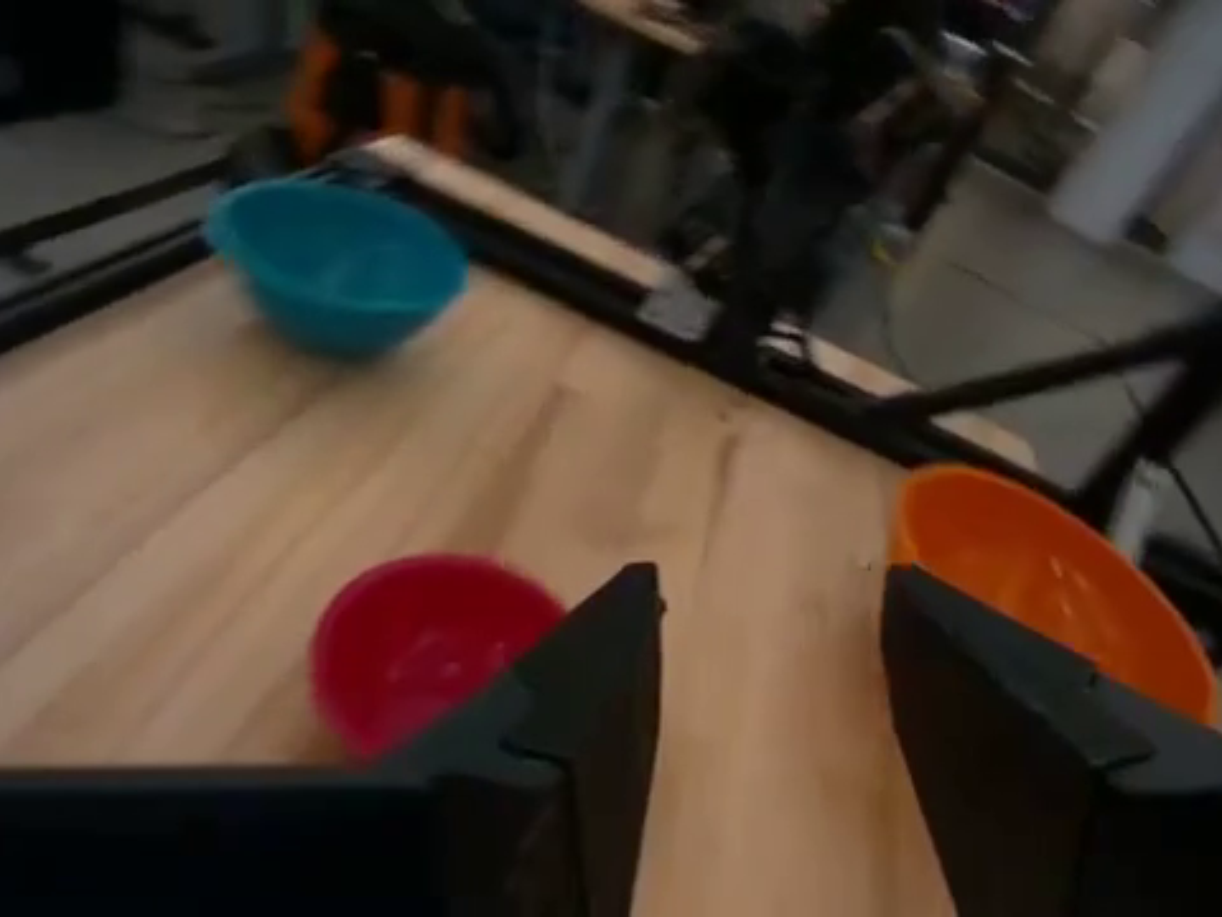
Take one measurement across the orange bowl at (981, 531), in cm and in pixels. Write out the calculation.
Physical span ≈ 21.6 cm
Edge pixels: (899, 493), (1205, 655)
Span in pixels = √((1205 − 899)² + (655 − 493)²) = 346 px
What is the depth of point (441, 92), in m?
2.533
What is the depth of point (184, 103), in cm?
251.2
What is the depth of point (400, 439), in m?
0.517
